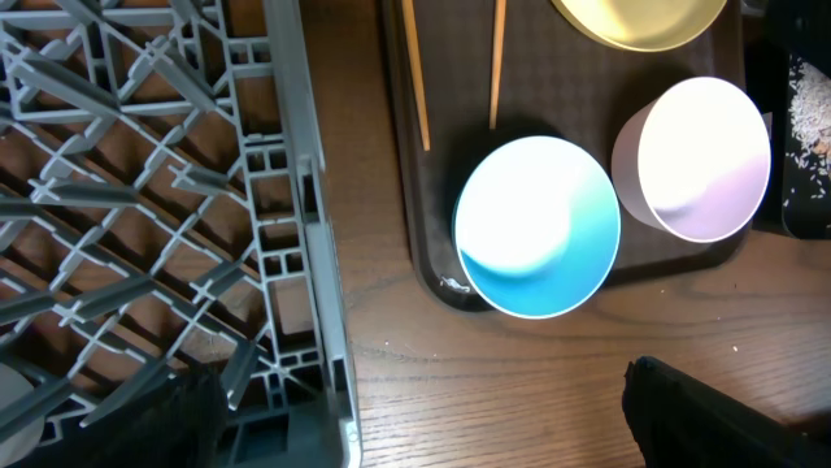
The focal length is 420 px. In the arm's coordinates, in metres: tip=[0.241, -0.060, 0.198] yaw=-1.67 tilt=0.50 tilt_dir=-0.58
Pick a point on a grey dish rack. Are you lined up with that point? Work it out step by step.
Grey dish rack: at (313, 428)
Where the gripper would land: (344, 275)
Error right in the image ≈ -0.022 m
Error up in the image ≈ -0.086 m
Image right, in the arm's axes = (cos(yaw), sin(yaw)) = (cos(-1.67), sin(-1.67)) = (-0.099, -0.995)
Image up, in the arm's axes = (-sin(yaw), cos(yaw)) = (0.995, -0.099)
Move = error right · image right + error up · image up = -0.022 · (-0.099, -0.995) + (-0.086) · (0.995, -0.099) = (-0.083, 0.030) m
Target = tip + move = (0.241, -0.060) + (-0.083, 0.030) = (0.158, -0.030) m
Distance to move = √((-0.083)² + 0.030²) = 0.088 m
Lined up (within 0.02 m)? 0.088 ≥ 0.02, so no
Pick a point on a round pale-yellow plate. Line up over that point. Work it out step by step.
Round pale-yellow plate: at (632, 25)
Where the gripper would land: (344, 275)
Error right in the image ≈ 0.224 m
Error up in the image ≈ 0.197 m
Image right, in the arm's axes = (cos(yaw), sin(yaw)) = (cos(-1.67), sin(-1.67)) = (-0.099, -0.995)
Image up, in the arm's axes = (-sin(yaw), cos(yaw)) = (0.995, -0.099)
Move = error right · image right + error up · image up = 0.224 · (-0.099, -0.995) + 0.197 · (0.995, -0.099) = (0.174, -0.242) m
Target = tip + move = (0.241, -0.060) + (0.174, -0.242) = (0.415, -0.302) m
Distance to move = √(0.174² + (-0.242)²) = 0.298 m
Lined up to begin with (within 0.02 m)? 0.298 ≥ 0.02, so no
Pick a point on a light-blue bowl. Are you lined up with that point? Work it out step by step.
Light-blue bowl: at (538, 212)
Where the gripper would land: (344, 275)
Error right in the image ≈ 0.143 m
Error up in the image ≈ 0.046 m
Image right, in the arm's axes = (cos(yaw), sin(yaw)) = (cos(-1.67), sin(-1.67)) = (-0.099, -0.995)
Image up, in the arm's axes = (-sin(yaw), cos(yaw)) = (0.995, -0.099)
Move = error right · image right + error up · image up = 0.143 · (-0.099, -0.995) + 0.046 · (0.995, -0.099) = (0.032, -0.147) m
Target = tip + move = (0.241, -0.060) + (0.032, -0.147) = (0.273, -0.207) m
Distance to move = √(0.032² + (-0.147)²) = 0.150 m
Lined up (within 0.02 m)? 0.150 ≥ 0.02, so no
